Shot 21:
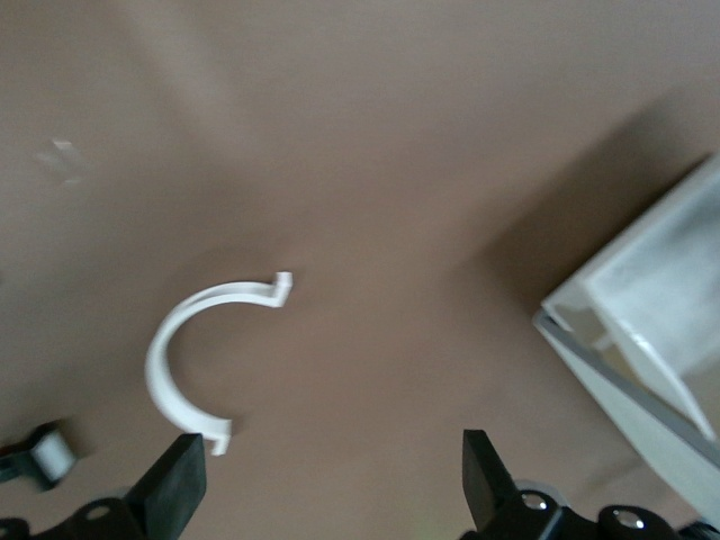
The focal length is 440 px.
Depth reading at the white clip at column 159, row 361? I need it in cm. approximately 39.5 centimeters
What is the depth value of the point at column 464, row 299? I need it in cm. approximately 46.0 centimeters
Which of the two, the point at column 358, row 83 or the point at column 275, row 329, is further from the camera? the point at column 275, row 329
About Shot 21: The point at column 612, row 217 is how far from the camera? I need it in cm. approximately 46.4 centimeters
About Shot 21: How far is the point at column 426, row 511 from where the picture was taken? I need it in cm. approximately 56.8 centimeters
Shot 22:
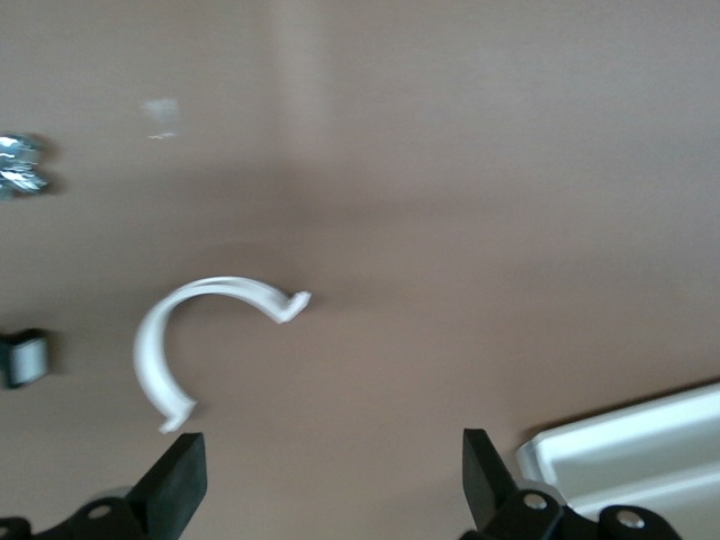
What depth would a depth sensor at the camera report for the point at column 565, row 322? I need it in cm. approximately 41.7 centimeters
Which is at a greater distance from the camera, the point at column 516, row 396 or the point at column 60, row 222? the point at column 516, row 396
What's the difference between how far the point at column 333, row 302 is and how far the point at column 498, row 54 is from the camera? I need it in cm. approximately 6.9 centimeters
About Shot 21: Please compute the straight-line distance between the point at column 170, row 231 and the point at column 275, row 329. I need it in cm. approximately 13.1 centimeters
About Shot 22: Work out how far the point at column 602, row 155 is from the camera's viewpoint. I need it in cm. approximately 36.7 centimeters
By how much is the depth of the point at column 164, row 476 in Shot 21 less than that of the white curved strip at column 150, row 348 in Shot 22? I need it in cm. 29.5 centimeters
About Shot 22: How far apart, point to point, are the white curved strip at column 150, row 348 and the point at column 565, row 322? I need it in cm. approximately 39.9 centimeters
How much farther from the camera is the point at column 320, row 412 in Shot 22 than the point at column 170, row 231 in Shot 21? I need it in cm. 8.5 centimeters
